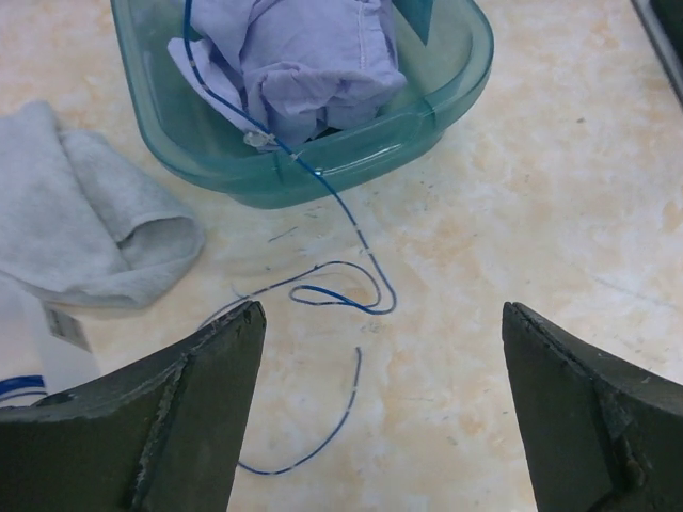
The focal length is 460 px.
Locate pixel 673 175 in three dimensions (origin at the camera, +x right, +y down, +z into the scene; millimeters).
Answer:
(255, -62, 331)

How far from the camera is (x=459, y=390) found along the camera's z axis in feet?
0.93

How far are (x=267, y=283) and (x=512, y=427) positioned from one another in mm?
190

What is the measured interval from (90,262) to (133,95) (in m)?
0.12

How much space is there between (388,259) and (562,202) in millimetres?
139

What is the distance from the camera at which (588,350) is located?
0.339 ft

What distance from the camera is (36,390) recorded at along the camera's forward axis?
31.9cm

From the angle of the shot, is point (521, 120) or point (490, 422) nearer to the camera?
point (490, 422)

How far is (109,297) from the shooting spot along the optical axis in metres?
0.33

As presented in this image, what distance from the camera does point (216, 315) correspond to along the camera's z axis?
0.33 meters

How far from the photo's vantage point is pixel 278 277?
0.34m

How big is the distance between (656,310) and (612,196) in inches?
3.64

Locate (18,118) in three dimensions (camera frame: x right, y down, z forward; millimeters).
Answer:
(-278, -119, 421)

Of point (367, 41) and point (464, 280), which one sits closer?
point (464, 280)

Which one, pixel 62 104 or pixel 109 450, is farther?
pixel 62 104

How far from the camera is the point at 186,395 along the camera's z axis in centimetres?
9.5

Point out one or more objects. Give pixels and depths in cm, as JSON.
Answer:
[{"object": "grey towel", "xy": [50, 224], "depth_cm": 34.4}]

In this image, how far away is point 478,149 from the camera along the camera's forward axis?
1.208 ft
